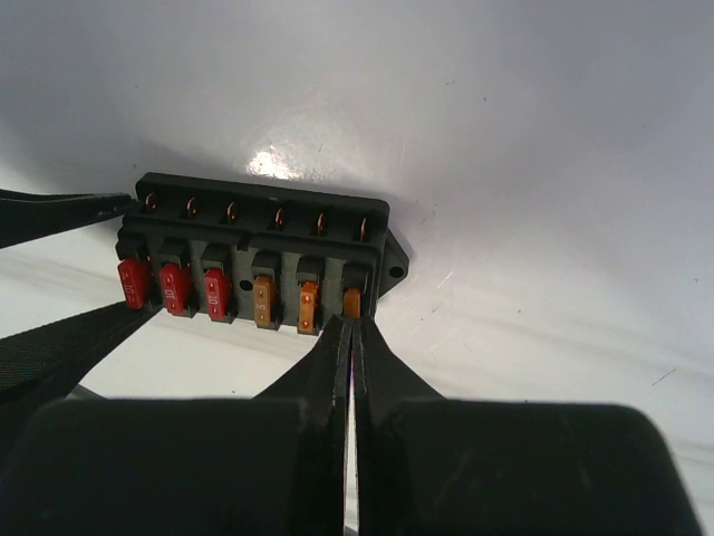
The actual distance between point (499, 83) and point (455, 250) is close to 0.061 m.
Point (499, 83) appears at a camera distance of 0.129 m.
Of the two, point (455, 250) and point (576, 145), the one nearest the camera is point (576, 145).
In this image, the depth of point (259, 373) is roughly 0.228 m.
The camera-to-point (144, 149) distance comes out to 0.158 m.
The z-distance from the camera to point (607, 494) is 0.029 m.
